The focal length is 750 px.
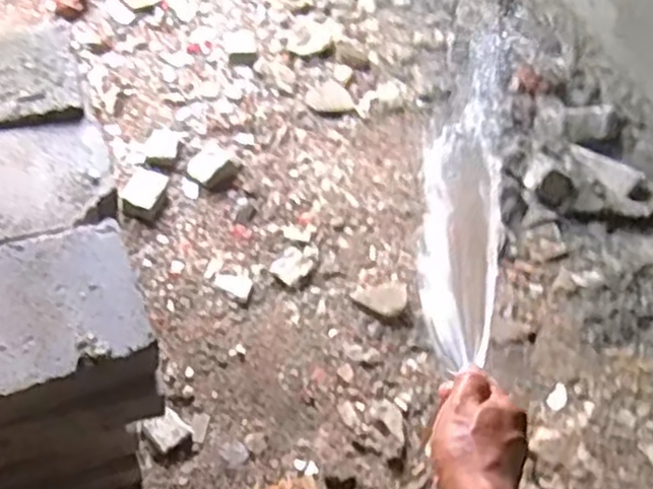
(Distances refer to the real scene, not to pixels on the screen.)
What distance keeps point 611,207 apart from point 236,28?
1.013 m

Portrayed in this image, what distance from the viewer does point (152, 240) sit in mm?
1553

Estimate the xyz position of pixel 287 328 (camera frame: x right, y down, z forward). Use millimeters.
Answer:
(-83, 165, 1495)

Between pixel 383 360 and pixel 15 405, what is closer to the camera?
pixel 15 405

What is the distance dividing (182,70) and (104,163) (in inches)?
34.66

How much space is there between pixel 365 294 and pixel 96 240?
730 mm

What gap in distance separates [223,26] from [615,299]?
1.151 metres

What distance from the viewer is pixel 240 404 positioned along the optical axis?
1.393 m

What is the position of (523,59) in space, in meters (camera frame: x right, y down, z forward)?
(0.482, -0.470, 1.980)

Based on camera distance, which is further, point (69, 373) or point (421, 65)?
point (421, 65)

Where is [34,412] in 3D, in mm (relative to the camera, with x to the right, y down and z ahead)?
(-366, 210, 893)

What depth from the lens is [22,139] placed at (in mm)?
1045

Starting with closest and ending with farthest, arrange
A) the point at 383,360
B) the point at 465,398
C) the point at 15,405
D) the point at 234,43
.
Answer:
the point at 465,398
the point at 15,405
the point at 383,360
the point at 234,43

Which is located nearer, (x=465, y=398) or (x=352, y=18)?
(x=465, y=398)

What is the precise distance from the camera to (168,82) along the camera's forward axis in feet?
5.985

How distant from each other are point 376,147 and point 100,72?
70.5 centimetres

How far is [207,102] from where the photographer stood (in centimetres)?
179.7

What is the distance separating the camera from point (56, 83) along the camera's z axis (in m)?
1.093

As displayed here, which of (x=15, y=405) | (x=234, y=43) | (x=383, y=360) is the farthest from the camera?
(x=234, y=43)

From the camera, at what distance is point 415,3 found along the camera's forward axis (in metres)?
2.116

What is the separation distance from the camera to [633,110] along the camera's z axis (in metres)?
1.941

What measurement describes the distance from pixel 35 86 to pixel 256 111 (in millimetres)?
778

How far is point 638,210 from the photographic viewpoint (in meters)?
1.765
